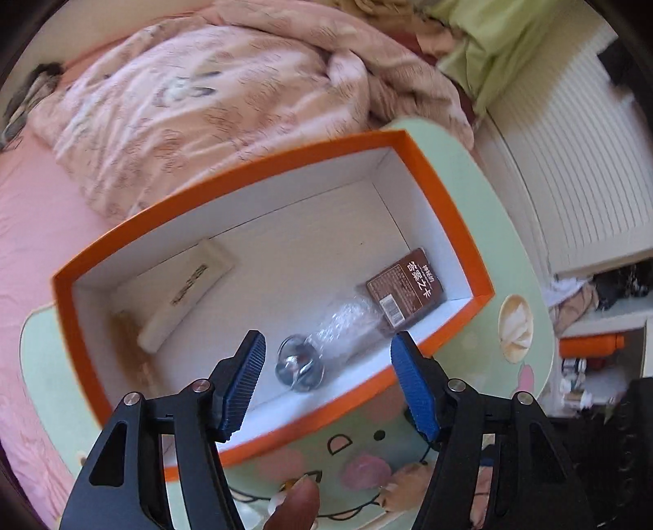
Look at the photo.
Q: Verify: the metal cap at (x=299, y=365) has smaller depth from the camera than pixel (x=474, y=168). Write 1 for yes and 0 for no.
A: 1
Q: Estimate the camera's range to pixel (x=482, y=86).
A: 42.3 cm
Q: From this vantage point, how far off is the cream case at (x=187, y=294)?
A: 14.5 cm
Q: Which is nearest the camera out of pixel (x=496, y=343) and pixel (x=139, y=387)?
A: pixel (x=139, y=387)
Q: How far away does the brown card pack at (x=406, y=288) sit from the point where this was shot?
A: 16.8 cm
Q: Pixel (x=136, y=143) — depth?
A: 19.2 cm
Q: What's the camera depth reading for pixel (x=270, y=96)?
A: 22.1 cm
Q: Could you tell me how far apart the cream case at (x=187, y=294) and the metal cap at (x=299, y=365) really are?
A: 8.5 cm
